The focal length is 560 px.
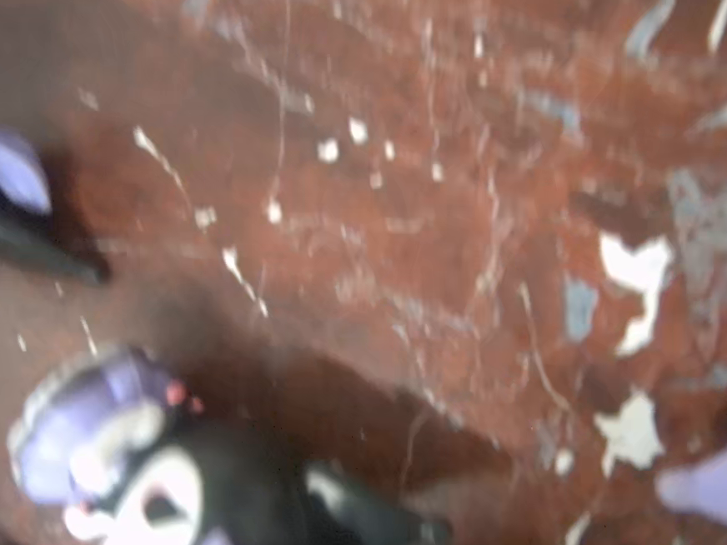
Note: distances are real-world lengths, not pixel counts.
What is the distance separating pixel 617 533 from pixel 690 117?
61 mm

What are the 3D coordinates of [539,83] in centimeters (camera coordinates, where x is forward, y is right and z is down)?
(9.3, 2.8, -2.7)

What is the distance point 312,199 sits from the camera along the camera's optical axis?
10.5 cm

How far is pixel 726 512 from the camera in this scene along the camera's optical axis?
0.067 m

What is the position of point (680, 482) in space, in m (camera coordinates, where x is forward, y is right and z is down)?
(0.068, 0.040, 0.025)

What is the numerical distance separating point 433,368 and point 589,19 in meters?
0.057

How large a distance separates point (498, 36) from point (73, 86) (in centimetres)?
8.5

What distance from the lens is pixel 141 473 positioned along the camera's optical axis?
8.1 centimetres

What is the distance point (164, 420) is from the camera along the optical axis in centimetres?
8.7

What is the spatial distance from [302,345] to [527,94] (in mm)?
55

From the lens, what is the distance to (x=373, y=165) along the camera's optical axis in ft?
0.333

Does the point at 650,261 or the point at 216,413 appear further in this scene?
the point at 216,413

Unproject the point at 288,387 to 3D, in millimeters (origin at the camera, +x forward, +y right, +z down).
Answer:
(105, -14, 21)

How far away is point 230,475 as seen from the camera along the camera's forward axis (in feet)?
0.251

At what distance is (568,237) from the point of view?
9.1 cm

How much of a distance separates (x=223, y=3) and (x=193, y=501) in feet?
0.276

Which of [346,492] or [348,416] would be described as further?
[348,416]

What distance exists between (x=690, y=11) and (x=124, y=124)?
3.98 inches

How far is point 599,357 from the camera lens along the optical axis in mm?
89

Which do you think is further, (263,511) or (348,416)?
(348,416)

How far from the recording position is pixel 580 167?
91mm
